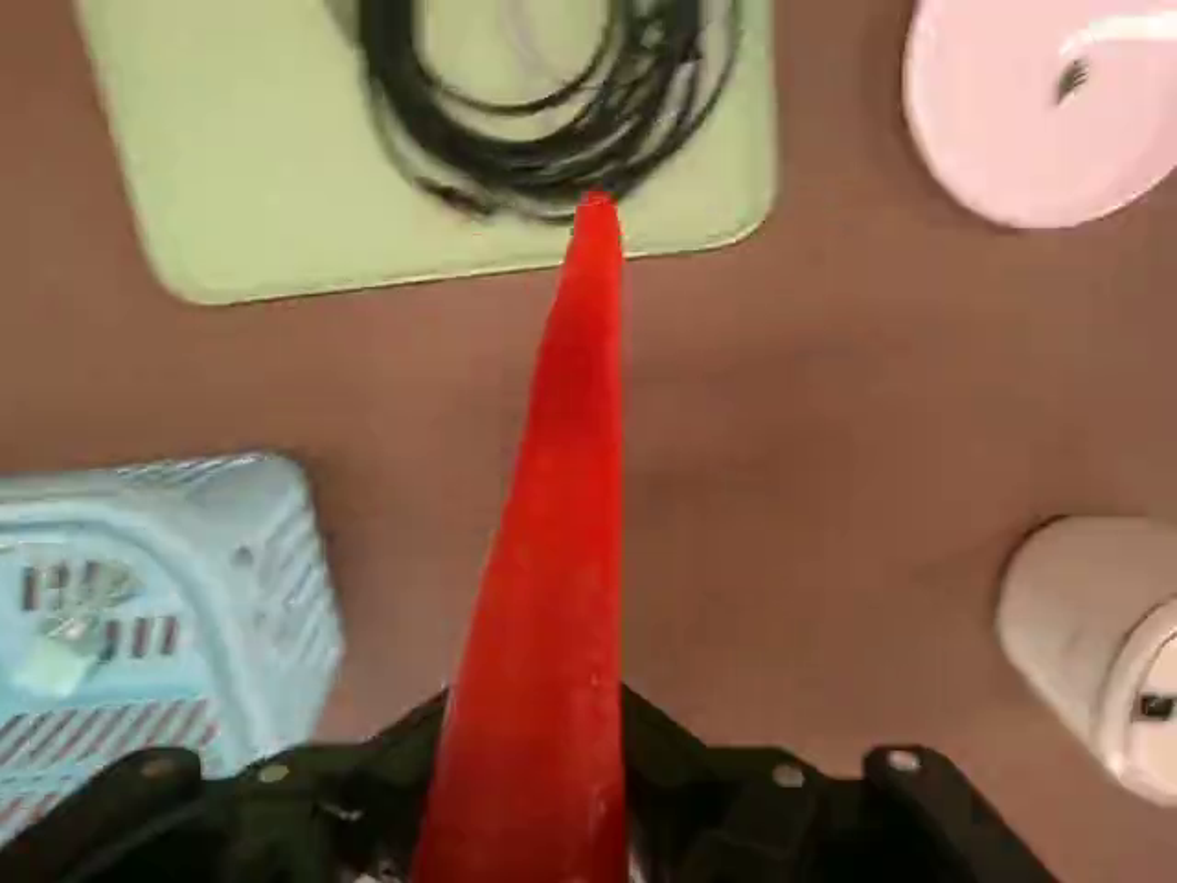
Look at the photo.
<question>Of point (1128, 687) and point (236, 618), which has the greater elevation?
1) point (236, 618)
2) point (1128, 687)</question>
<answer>1</answer>
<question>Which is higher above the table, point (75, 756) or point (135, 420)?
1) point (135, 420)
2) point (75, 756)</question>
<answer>2</answer>
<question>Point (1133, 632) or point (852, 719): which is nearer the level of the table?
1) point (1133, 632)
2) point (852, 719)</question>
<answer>2</answer>
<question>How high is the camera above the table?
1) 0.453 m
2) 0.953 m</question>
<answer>1</answer>
